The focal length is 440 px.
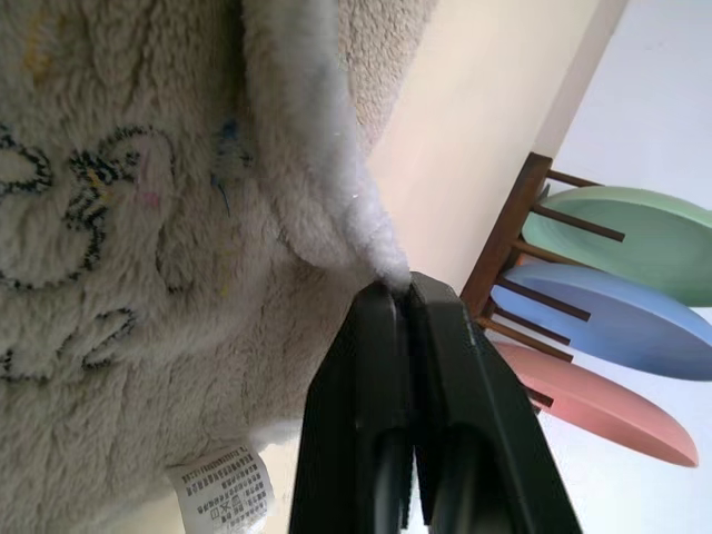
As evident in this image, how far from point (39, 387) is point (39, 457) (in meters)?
0.013

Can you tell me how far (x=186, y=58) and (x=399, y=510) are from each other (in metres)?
0.071

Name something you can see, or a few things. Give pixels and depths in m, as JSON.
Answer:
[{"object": "small printed label", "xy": [224, 485], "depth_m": 0.099}]

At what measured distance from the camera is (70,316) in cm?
6.2

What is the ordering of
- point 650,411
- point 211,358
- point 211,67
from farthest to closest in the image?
point 650,411 > point 211,358 > point 211,67

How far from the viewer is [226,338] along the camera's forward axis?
8.8 cm

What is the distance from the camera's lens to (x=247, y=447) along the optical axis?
10.6 cm

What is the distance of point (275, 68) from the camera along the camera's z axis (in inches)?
2.56

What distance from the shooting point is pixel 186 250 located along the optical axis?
0.071m

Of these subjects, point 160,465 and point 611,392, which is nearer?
point 160,465

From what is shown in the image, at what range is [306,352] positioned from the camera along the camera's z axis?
4.32 inches

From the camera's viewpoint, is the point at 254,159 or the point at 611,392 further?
the point at 611,392

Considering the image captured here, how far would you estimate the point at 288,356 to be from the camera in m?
0.107

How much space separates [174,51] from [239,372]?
0.064m

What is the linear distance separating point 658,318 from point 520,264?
118 millimetres

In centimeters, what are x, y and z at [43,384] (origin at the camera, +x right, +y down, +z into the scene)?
(-4.4, 1.7, 6.3)

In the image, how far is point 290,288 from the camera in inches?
3.73

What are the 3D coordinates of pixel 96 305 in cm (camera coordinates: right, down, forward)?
(-3.7, 0.6, 6.4)
